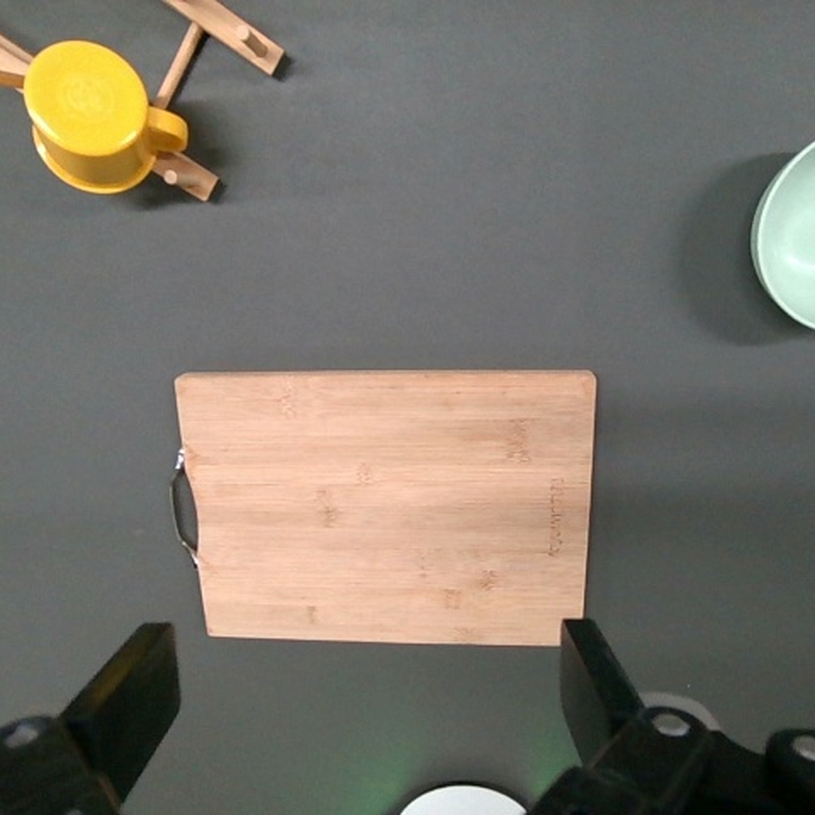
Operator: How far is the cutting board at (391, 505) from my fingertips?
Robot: Something like 0.374 m.
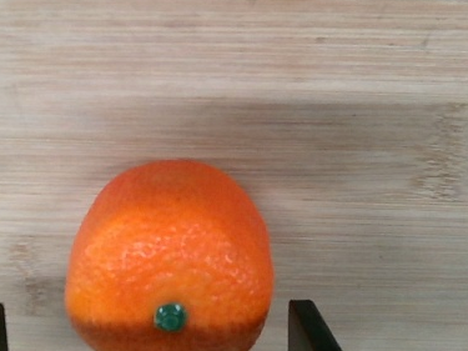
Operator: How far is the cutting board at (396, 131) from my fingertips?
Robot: Something like 0.112 m.
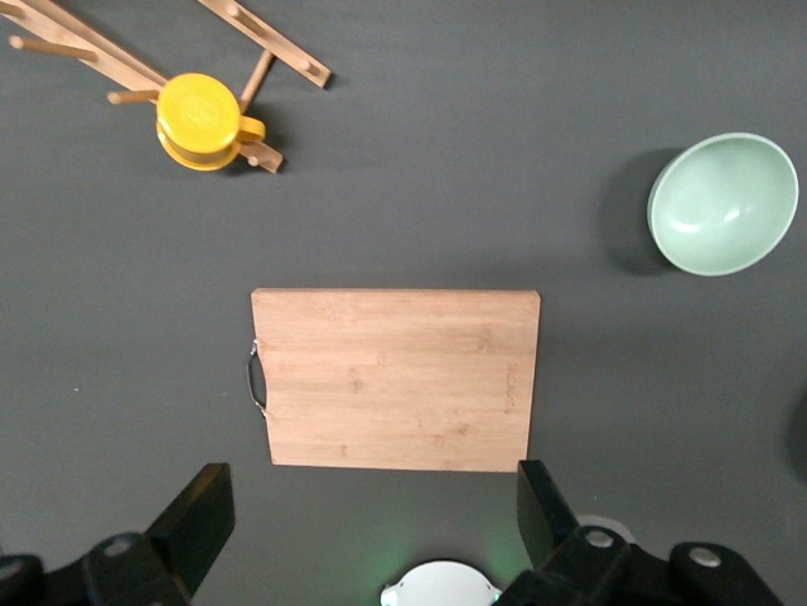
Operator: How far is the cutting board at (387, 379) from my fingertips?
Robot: Something like 0.427 m.
